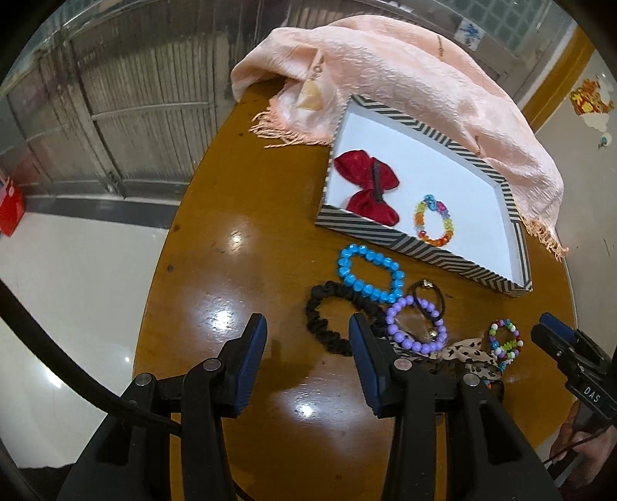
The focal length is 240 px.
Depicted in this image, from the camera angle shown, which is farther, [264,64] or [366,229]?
[264,64]

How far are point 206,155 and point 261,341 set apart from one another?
23.2 cm

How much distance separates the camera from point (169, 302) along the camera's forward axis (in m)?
0.174

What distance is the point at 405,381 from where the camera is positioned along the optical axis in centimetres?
6.6

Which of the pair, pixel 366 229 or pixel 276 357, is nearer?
pixel 276 357

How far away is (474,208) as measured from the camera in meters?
0.297

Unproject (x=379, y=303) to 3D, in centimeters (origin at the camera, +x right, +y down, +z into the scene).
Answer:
(6.4, 4.1, 20.7)

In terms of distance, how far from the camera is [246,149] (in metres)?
0.254

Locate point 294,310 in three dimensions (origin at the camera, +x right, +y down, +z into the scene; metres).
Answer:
(-0.013, 0.043, 0.194)

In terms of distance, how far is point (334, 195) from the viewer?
0.244 meters

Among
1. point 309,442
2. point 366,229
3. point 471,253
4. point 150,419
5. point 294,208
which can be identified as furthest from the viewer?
point 471,253

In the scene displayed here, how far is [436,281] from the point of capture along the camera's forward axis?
0.232 meters

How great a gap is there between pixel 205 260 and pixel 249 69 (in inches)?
12.62

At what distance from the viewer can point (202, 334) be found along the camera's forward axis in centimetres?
17.1

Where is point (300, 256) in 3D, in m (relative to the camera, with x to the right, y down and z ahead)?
(-0.008, -0.002, 0.213)

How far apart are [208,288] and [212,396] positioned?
13.6cm

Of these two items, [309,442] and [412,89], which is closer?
[309,442]

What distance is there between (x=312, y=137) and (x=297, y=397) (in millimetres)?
288

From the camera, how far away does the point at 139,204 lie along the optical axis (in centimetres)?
103.3

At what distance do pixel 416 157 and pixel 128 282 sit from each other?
3.941ft

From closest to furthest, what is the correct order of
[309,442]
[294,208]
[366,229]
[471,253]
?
[309,442], [366,229], [294,208], [471,253]

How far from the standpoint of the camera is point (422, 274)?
232 mm

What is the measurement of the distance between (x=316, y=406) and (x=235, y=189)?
21.7 centimetres
